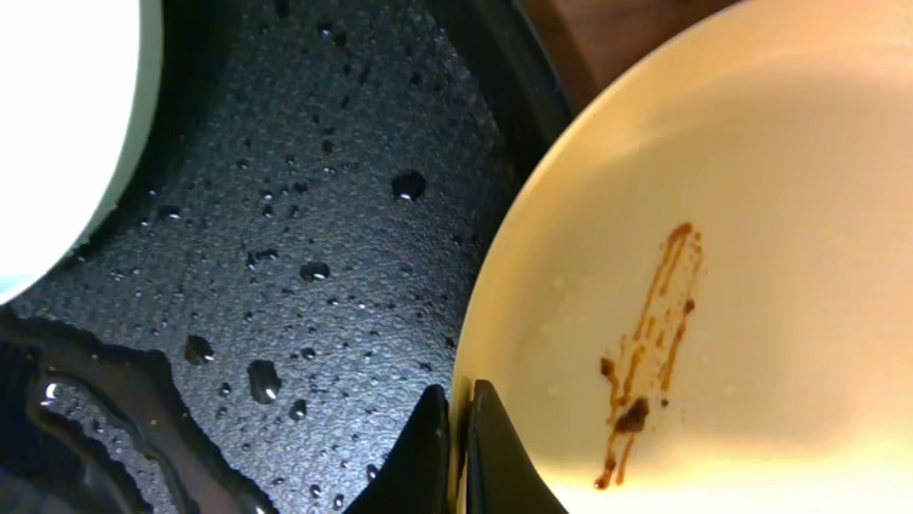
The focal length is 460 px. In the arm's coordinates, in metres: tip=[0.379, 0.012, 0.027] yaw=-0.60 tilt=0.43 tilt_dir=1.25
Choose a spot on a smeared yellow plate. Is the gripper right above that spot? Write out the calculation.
Smeared yellow plate: at (713, 257)
Spot straight below the gripper: (467, 379)
Offset right in the image ≈ 0.062 m
Offset up in the image ≈ 0.034 m
Image right, in the arm's axes = (cos(yaw), sin(yaw)) = (cos(-0.60), sin(-0.60)) = (0.825, -0.565)
Image up, in the arm's axes = (-sin(yaw), cos(yaw)) = (0.565, 0.825)
Move = offset right × image right + offset up × image up = 0.062 × (0.825, -0.565) + 0.034 × (0.565, 0.825) = (0.070, -0.007) m
Goal = tip + move = (0.379, 0.012) + (0.070, -0.007) = (0.449, 0.005) m
Length of the move = √(0.070² + (-0.007)²) = 0.070 m
Lined up (within 0.02 m)? 0.070 ≥ 0.02, so no
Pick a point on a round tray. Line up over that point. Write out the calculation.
Round tray: at (286, 214)
Spot straight below the gripper: (467, 379)
Offset right in the image ≈ -0.053 m
Offset up in the image ≈ 0.046 m
Image right, in the arm's axes = (cos(yaw), sin(yaw)) = (cos(-0.60), sin(-0.60)) = (0.825, -0.565)
Image up, in the arm's axes = (-sin(yaw), cos(yaw)) = (0.565, 0.825)
Move = offset right × image right + offset up × image up = -0.053 × (0.825, -0.565) + 0.046 × (0.565, 0.825) = (-0.018, 0.068) m
Goal = tip + move = (0.379, 0.012) + (-0.018, 0.068) = (0.361, 0.080) m
Length of the move = √((-0.018)² + 0.068²) = 0.070 m
Lined up before the move (within 0.02 m)? 0.070 ≥ 0.02, so no
